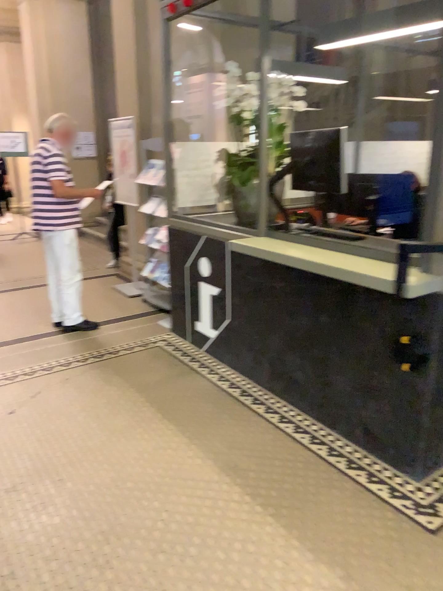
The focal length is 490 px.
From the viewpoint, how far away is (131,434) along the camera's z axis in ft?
8.85

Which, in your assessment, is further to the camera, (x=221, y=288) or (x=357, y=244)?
(x=221, y=288)

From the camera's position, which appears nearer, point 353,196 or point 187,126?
point 353,196

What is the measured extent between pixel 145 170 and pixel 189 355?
203 cm

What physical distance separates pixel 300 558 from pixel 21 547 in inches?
43.1

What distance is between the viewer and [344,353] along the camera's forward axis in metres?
2.56

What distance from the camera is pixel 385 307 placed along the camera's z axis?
7.52 feet

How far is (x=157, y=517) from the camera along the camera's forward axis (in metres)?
2.09

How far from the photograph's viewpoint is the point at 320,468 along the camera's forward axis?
238 cm

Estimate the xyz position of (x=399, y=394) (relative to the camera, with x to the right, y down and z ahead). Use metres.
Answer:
(0.83, 0.47, 2.31)

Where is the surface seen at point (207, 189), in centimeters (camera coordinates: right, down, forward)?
(-12, -84, 393)

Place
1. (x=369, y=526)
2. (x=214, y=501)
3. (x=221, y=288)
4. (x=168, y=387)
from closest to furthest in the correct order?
1. (x=369, y=526)
2. (x=214, y=501)
3. (x=168, y=387)
4. (x=221, y=288)

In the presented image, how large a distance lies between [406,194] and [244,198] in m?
1.30

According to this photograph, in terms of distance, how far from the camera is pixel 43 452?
2549 millimetres

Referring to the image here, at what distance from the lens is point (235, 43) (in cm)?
431

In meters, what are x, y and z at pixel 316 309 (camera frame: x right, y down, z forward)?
(0.51, 0.09, 2.69)

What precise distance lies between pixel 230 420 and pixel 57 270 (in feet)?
7.20

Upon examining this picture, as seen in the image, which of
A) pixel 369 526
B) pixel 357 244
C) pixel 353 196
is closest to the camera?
pixel 369 526

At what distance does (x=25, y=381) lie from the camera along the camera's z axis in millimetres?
3355

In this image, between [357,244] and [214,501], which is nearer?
[214,501]

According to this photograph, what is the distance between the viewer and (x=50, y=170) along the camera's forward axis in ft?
12.7

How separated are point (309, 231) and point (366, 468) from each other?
4.78 feet

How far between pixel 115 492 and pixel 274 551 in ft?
2.56
